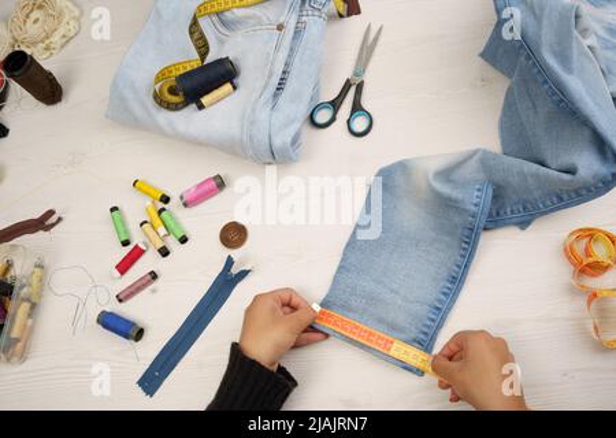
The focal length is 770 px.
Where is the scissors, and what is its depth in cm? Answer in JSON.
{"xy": [356, 80], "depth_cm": 94.7}
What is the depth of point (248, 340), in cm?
83.8
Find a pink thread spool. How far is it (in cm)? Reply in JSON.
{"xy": [201, 192], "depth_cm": 92.5}
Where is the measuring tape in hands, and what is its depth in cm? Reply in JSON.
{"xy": [374, 340], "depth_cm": 84.2}
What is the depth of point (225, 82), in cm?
91.9
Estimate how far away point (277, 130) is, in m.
0.887
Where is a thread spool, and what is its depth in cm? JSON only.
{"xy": [206, 78], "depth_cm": 90.9}
